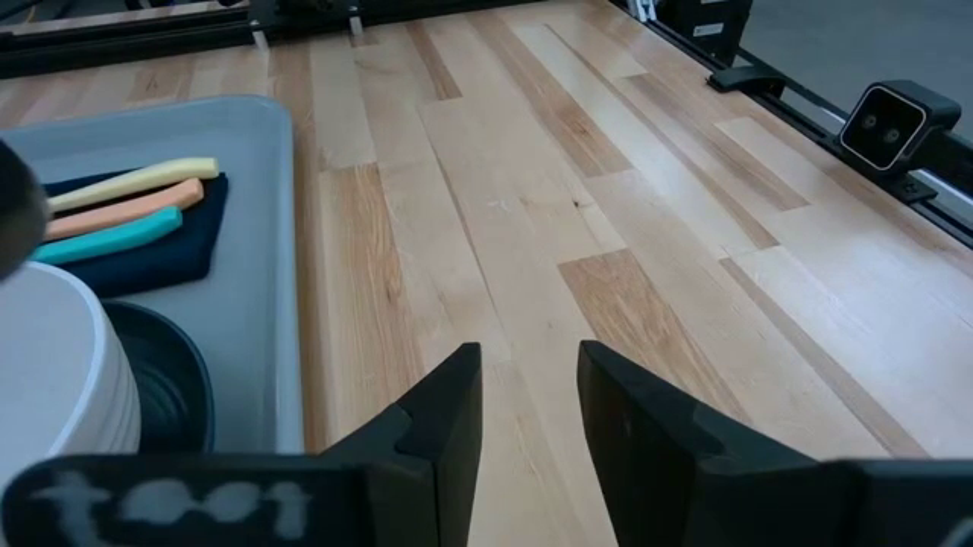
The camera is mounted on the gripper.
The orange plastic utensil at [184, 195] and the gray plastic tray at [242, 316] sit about 11cm from each other.
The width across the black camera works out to 5cm.
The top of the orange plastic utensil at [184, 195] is 2cm above the tabletop.
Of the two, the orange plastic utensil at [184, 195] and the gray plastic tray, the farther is the orange plastic utensil.
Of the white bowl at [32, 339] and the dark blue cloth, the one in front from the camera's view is the white bowl.
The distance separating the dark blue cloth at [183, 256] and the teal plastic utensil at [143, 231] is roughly 4cm.
